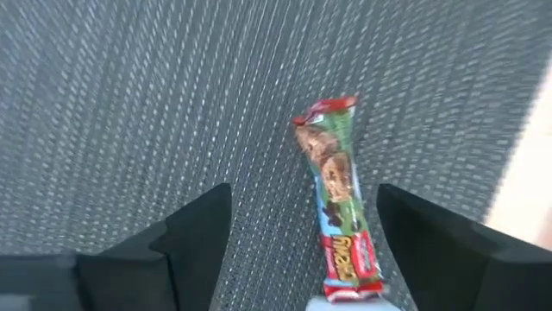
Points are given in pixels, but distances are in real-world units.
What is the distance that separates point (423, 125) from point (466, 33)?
0.066 meters

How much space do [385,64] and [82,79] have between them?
0.673 feet

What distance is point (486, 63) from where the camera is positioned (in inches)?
7.28

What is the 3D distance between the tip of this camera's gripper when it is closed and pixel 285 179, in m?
0.084

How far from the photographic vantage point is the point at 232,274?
0.651 feet

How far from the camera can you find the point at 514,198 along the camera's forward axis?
0.192 m

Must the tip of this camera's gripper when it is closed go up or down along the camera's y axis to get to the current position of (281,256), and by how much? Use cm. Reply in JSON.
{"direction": "down", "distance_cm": 5.2}

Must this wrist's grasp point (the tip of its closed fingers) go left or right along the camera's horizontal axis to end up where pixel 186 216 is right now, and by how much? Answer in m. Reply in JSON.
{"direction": "left", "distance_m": 0.035}

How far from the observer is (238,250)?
7.76 inches

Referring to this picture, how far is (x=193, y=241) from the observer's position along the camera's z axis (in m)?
0.070

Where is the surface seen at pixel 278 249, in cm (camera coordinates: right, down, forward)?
(0.2, 6.5, 19.7)

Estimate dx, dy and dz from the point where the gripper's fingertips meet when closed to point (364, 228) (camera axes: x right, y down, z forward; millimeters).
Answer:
(45, 27, 67)

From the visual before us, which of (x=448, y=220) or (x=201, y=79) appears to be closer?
(x=448, y=220)

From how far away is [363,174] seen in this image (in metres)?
0.192

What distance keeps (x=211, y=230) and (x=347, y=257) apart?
12.1 cm

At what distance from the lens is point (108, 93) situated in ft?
0.622

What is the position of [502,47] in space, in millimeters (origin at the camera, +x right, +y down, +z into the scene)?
(150, -71, 184)

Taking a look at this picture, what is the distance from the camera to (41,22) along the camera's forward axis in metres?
0.186

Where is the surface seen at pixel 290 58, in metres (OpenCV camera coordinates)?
(0.010, -0.065, 0.186)

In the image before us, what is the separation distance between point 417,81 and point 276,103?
0.096m

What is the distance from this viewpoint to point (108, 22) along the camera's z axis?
186 mm

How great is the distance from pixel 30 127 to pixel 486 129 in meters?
0.313

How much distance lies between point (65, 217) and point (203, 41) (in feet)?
0.514
